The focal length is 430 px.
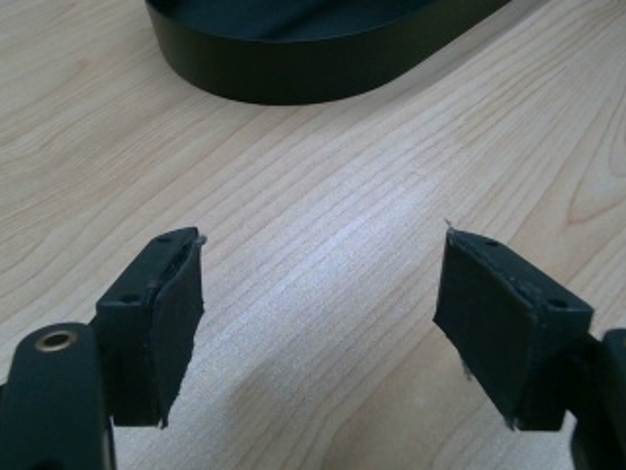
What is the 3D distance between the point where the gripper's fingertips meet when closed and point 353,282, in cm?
3.0

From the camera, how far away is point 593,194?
0.523ft

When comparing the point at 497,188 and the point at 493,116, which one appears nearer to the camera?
the point at 497,188

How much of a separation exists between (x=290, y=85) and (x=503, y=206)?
0.10m

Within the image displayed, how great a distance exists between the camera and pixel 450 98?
0.625 ft

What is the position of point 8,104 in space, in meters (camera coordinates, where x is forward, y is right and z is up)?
(0.195, -0.149, 0.064)

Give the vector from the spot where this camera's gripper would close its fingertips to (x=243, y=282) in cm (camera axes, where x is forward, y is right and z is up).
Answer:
(2.7, -2.4, -0.8)

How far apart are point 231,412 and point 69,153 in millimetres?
132

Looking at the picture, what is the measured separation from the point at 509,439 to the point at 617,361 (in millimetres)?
62

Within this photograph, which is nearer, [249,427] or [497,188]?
[249,427]

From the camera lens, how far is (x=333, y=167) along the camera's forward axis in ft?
0.55

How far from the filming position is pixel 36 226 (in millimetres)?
154

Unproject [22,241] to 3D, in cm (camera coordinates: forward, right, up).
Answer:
(15.0, -10.9, -0.3)

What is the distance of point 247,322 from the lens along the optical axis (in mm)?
133

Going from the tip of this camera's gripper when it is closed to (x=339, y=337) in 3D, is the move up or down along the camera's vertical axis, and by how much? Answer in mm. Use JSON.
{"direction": "down", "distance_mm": 24}

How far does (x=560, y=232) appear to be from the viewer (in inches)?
5.94

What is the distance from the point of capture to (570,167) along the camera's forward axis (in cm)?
16.7

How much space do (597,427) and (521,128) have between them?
141 mm

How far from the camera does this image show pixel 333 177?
16.6 centimetres

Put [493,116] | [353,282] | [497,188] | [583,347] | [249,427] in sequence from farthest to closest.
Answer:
[493,116] → [497,188] → [353,282] → [249,427] → [583,347]

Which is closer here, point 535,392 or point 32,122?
point 535,392

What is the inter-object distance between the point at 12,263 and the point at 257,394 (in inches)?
4.04

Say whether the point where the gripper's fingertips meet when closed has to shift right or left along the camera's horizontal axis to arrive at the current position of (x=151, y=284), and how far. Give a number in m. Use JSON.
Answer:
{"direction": "left", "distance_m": 0.029}

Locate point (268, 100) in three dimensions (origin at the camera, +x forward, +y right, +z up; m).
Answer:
(0.187, -0.020, 0.059)

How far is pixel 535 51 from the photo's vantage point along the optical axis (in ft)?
0.68

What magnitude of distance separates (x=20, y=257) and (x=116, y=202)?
0.04m

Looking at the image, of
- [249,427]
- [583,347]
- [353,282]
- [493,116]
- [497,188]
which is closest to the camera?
[583,347]
